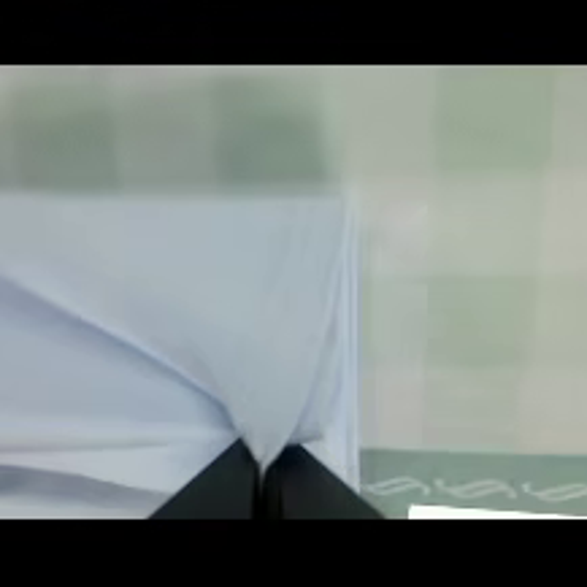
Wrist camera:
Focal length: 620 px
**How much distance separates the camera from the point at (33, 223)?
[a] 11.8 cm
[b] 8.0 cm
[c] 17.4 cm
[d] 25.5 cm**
d

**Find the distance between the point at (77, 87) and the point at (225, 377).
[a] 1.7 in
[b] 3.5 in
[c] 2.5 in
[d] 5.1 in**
d

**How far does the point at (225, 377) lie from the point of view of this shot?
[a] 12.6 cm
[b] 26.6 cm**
b

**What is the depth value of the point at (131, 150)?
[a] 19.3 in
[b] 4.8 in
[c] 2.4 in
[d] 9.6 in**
d

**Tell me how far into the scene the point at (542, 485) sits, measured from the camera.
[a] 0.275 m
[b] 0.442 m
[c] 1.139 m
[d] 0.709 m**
a

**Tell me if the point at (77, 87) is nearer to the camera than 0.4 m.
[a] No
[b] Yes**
b

